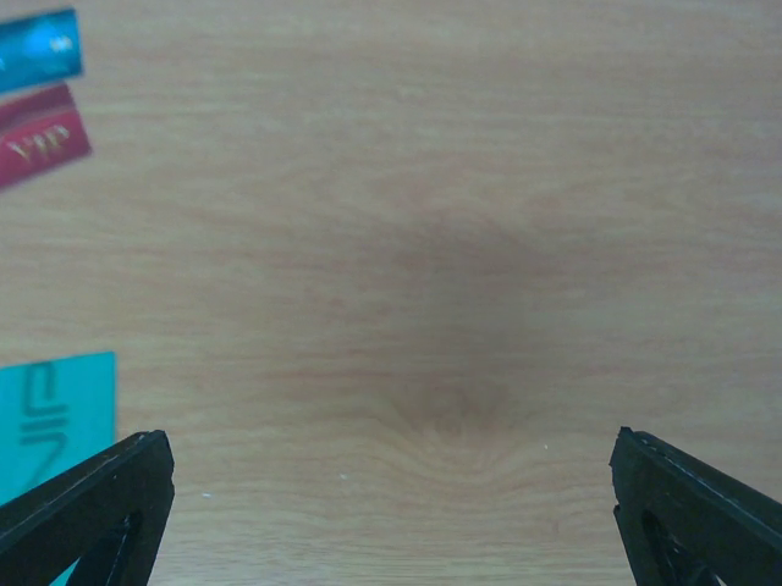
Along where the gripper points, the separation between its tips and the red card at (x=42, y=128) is 0.20 m.
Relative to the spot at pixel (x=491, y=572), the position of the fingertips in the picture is higher.
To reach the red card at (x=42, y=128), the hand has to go left.
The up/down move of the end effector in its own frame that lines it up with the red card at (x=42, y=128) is 0.04 m up.
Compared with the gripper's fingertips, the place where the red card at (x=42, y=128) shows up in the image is higher.
